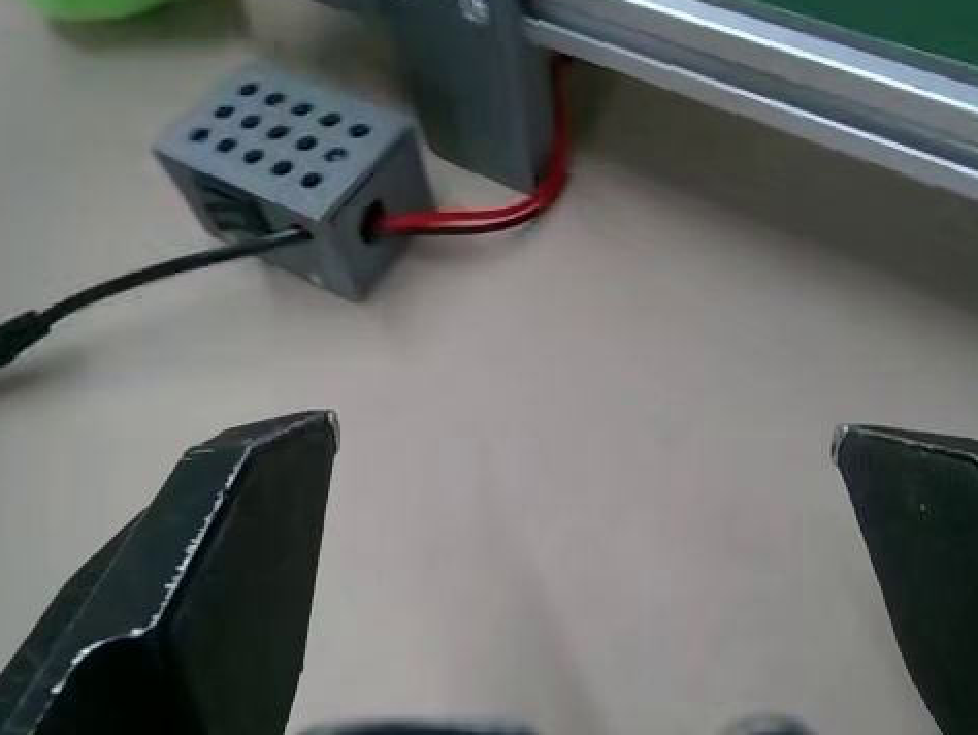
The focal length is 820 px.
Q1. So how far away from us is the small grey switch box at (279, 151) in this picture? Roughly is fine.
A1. 209 millimetres

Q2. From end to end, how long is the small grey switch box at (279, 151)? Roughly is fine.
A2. 61 millimetres

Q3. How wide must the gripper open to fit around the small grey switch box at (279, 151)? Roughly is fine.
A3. 43 millimetres

